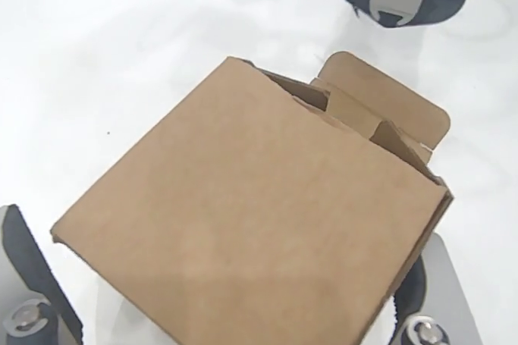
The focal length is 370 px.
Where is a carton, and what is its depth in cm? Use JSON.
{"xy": [258, 267], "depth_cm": 9.3}
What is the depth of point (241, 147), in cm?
10.8
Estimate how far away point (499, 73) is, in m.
0.229
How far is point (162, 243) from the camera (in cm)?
9.5
